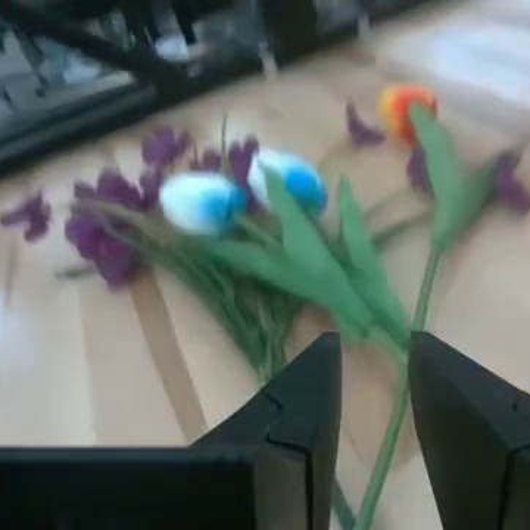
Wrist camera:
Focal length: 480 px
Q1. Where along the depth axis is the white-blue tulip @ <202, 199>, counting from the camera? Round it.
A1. approx. 0.24m

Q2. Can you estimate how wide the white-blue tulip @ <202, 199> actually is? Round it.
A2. approx. 0.04m

